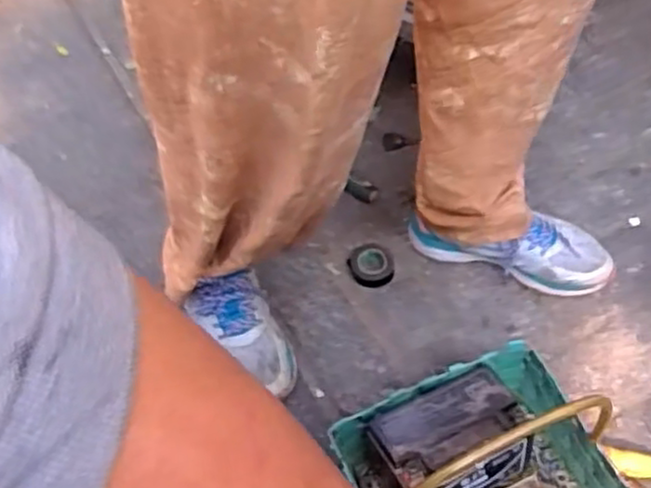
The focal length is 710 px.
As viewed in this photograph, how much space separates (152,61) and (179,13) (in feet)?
0.217

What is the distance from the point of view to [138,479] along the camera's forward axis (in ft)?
0.529

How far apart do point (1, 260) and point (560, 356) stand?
79.8 cm

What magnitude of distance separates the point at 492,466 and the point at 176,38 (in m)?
0.505

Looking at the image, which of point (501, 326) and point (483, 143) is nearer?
point (483, 143)

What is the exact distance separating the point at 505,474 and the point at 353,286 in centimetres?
33.3

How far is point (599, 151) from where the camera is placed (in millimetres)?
1053

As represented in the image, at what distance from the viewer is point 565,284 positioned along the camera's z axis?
882mm

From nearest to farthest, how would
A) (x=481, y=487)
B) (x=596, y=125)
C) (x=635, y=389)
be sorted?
(x=481, y=487) → (x=635, y=389) → (x=596, y=125)

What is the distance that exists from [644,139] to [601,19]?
29.0 cm

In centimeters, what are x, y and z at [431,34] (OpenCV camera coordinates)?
(10.8, -20.7, 70.7)

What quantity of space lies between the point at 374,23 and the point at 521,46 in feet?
0.802

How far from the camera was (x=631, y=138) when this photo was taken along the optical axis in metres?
1.061

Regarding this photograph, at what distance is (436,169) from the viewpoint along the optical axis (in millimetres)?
790

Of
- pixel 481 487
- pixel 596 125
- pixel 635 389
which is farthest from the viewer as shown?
pixel 596 125

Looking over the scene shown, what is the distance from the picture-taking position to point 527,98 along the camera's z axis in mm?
734

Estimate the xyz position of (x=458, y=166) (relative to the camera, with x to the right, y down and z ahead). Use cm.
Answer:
(14.8, -8.4, 77.9)

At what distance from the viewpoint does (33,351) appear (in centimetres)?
15.3

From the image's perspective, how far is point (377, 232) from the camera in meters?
1.008

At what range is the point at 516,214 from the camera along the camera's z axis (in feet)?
2.793

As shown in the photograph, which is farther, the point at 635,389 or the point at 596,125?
the point at 596,125

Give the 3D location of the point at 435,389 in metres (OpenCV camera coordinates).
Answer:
(0.116, 0.151, 0.729)

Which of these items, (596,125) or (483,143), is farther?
(596,125)
